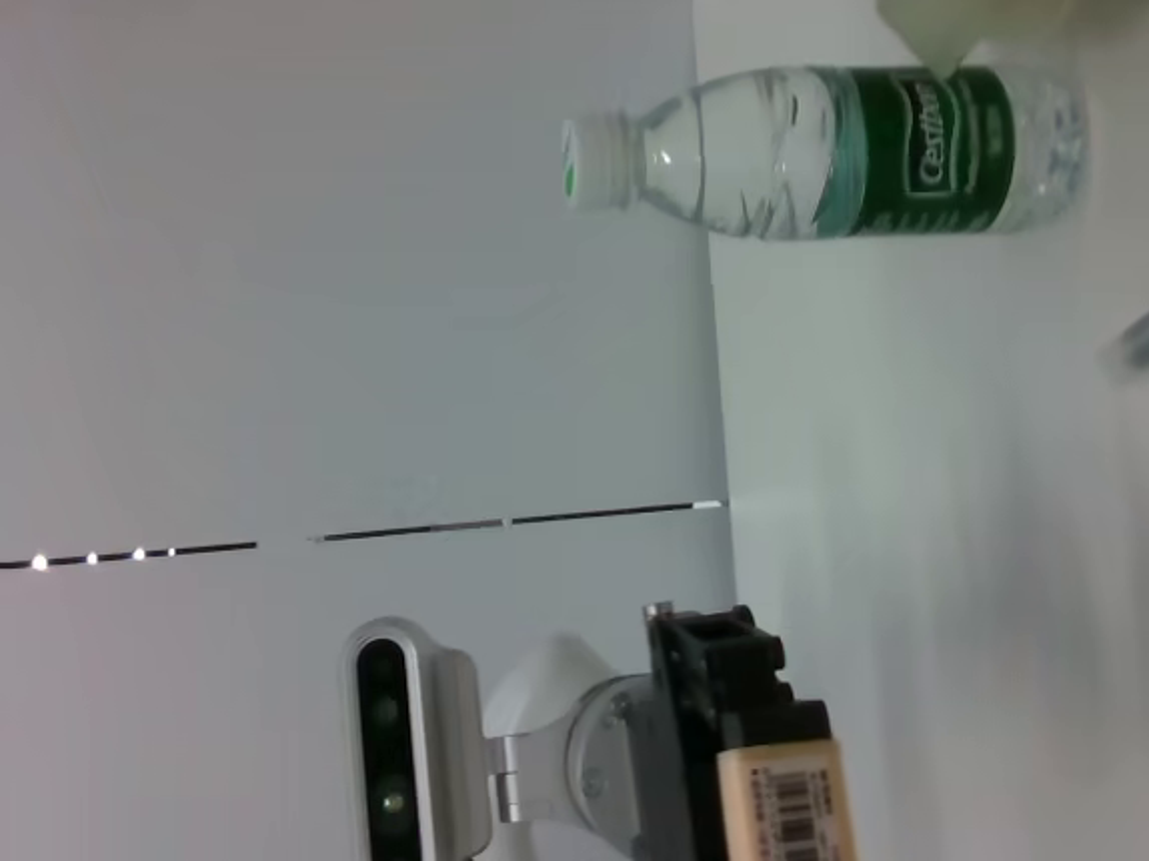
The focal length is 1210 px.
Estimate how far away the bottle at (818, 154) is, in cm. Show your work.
Real size ≈ 17.8 cm
Endpoints: (565, 154), (1083, 154)
Size in the image = 1083 - 565 = 518 px
Distance from the camera = focal length * real size / size in the image = 1210 * 17.8 / 518 = 41.6 cm
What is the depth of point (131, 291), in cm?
83.5
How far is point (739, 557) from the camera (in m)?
0.884
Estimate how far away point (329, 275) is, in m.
0.863
